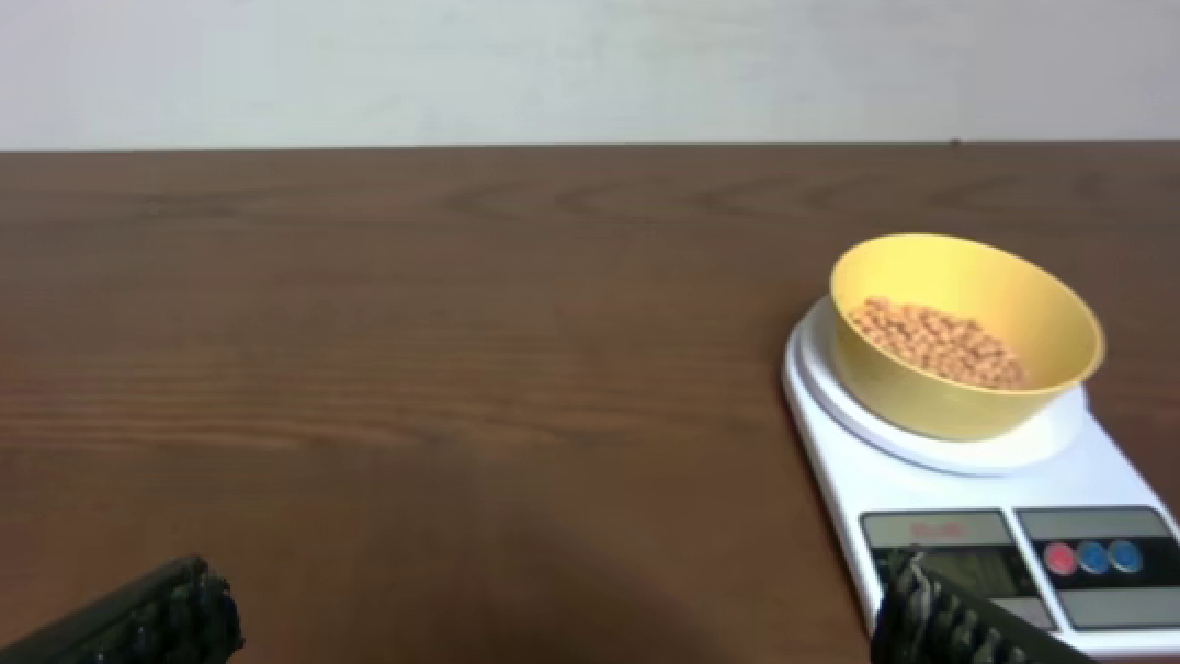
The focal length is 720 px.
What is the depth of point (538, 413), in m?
0.392
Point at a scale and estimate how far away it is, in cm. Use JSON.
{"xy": [1029, 509], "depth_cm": 32.0}
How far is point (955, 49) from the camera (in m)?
0.603
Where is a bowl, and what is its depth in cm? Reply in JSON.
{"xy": [952, 275], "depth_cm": 37.9}
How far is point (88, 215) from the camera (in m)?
0.540
